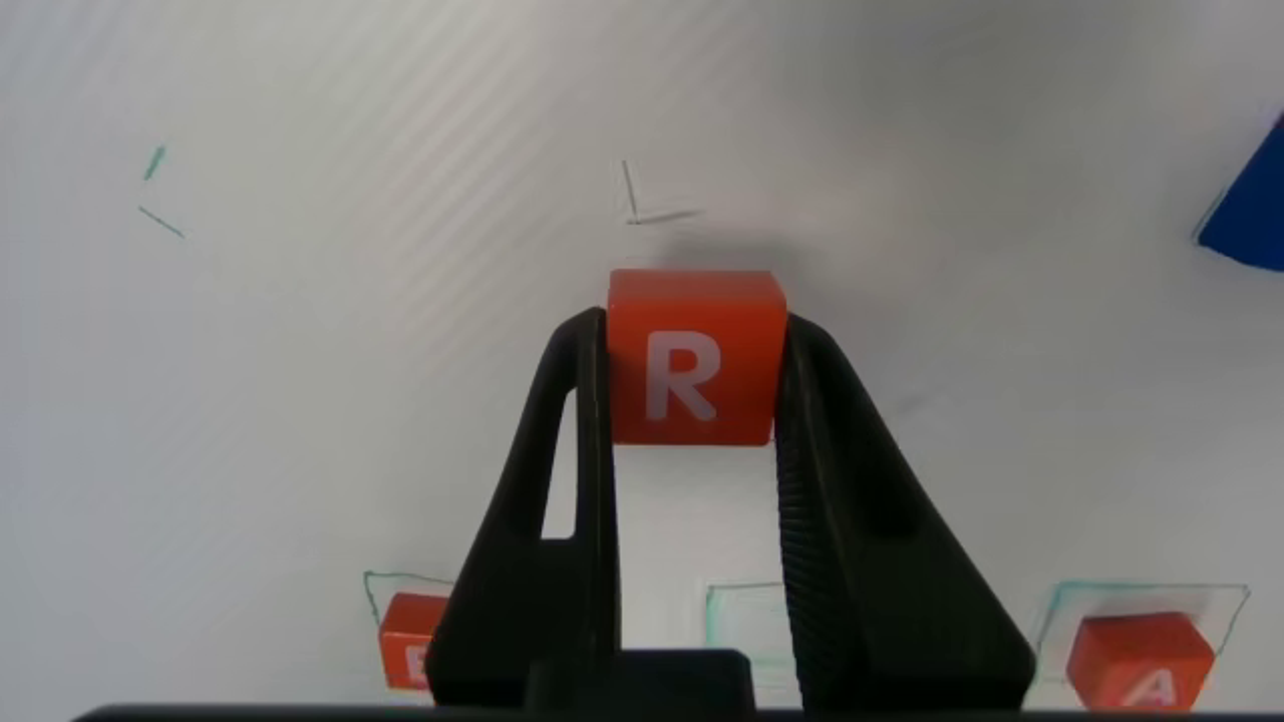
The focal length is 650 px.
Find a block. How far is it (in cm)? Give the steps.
Location: (693, 319)
Endpoints: (610, 356), (778, 359)
Size in pixels = √((778 − 610)² + (359 − 356)²) = 168 px
Actual size ≈ 2.9 cm
Distance from the camera = focal length × actual size ÷ size in pixels = 650 × 2.9 ÷ 168 = 11.2 cm
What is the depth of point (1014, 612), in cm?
20.1
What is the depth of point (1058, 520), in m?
0.181
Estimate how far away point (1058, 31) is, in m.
0.119
